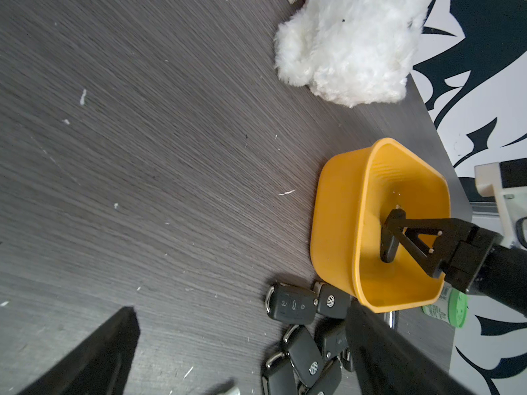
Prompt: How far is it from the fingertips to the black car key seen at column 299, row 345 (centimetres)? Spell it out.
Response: eighteen centimetres

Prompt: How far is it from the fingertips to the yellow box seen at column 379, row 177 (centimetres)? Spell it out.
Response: thirty-two centimetres

